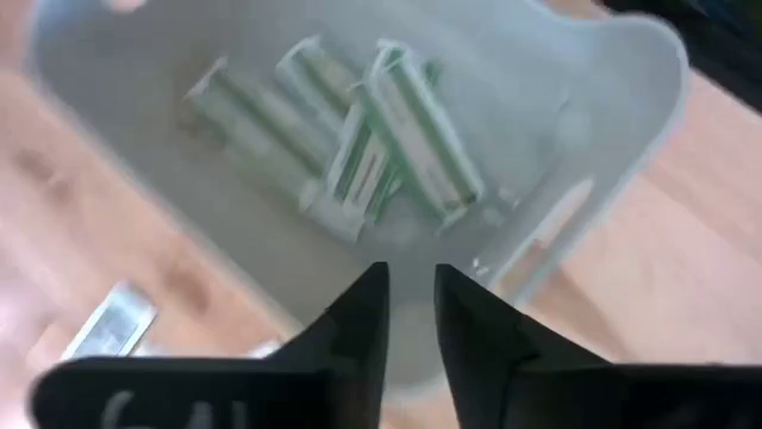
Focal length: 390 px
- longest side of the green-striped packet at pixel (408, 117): 89 mm
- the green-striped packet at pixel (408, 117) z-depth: 191 mm
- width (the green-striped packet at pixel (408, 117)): 33 mm
